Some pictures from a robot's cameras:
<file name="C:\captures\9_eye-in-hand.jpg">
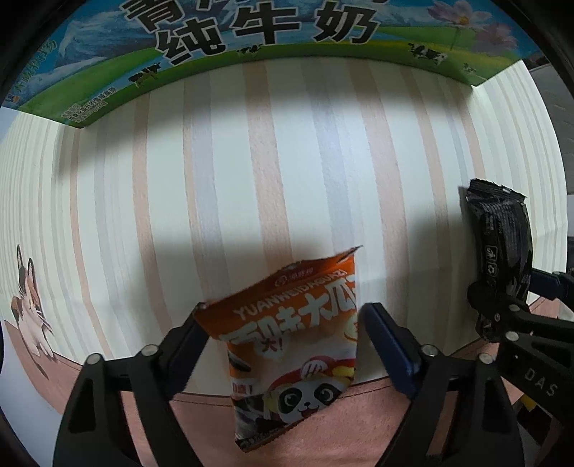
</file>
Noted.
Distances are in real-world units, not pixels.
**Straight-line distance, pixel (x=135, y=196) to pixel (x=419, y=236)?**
6.5 inches

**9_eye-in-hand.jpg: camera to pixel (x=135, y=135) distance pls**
3.9 inches

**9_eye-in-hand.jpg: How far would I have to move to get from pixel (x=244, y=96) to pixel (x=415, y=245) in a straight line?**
4.9 inches

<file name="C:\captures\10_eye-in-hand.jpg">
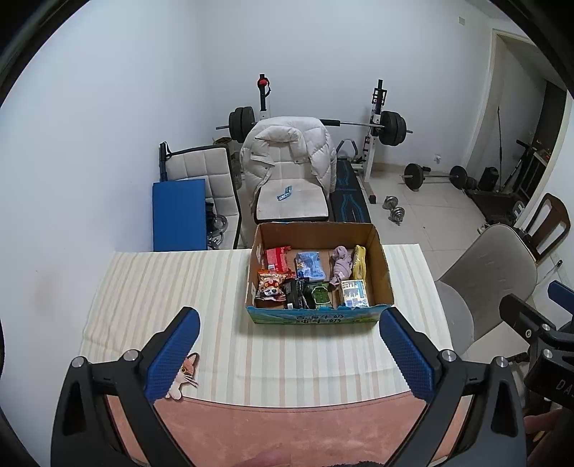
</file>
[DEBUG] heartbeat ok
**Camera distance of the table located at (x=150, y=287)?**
22.1 inches

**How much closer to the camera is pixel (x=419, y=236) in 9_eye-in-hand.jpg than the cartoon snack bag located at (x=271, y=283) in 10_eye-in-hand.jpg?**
16.4 inches

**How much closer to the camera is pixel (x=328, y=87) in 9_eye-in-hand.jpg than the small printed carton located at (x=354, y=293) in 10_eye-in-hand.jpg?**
15.7 inches

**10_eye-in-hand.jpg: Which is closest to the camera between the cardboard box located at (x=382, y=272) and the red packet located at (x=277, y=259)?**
the cardboard box

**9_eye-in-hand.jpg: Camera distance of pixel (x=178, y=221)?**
4.1 inches

